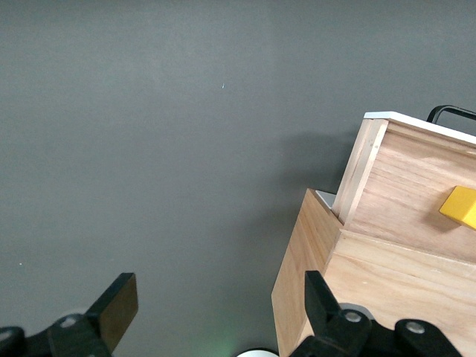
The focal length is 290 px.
remaining end effector advance to the matte yellow block @ (458, 207) (cm)?
approximately 24.4 centimetres
Should the jaws be shifted right to match up with the handle @ (439, 109)?
yes
Checking alignment with the matte yellow block @ (458, 207): does the arm go left or right?
right
How far is the handle @ (439, 109) from me, looking through this camera (cm)?
approximately 38.5 centimetres
